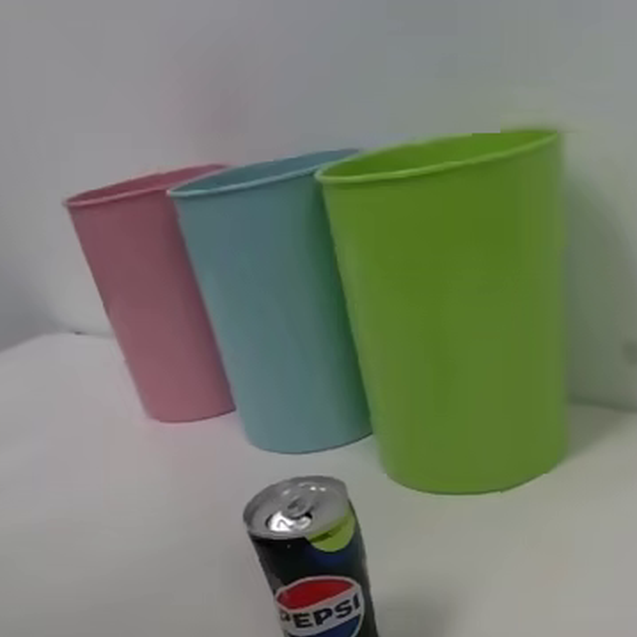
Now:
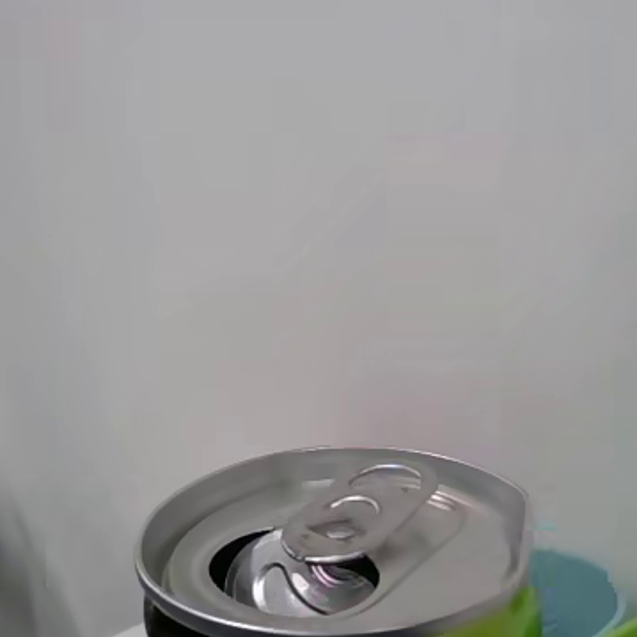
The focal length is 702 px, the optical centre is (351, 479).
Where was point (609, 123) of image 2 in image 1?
out of view
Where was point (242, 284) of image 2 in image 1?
out of view
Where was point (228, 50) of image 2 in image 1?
out of view
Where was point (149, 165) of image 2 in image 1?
out of view
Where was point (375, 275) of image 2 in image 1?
out of view
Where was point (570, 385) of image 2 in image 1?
[333, 18]
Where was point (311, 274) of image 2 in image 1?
out of view
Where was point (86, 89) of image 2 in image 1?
out of view
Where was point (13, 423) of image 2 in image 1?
out of view
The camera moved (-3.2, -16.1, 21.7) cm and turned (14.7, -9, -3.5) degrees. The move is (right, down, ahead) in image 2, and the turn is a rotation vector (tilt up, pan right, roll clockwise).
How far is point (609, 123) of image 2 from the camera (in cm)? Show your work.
Same point in image 1: out of view, so can't triangulate
Depth ≈ 35.1 cm
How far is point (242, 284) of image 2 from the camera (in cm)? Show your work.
Same point in image 1: out of view, so can't triangulate
Depth ≈ 62.9 cm
